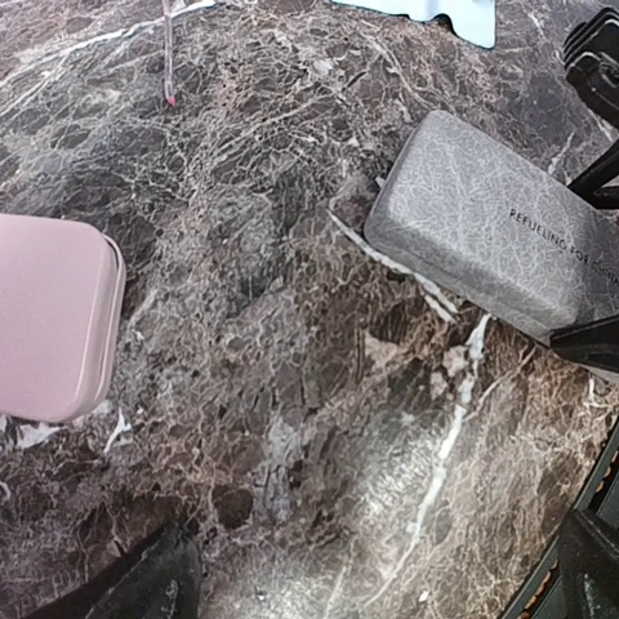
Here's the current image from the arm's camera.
Which way and how far, on each of its three axes, should the hand travel to reach the pink case at (48, 277) (metres)?
=> Left 0.109 m, then up 0.048 m, then forward 0.051 m
Which way and how far, on each of its three axes, should the hand travel to reach the grey case at (466, 212) (metres)?
=> Right 0.034 m, then up 0.054 m, then forward 0.108 m
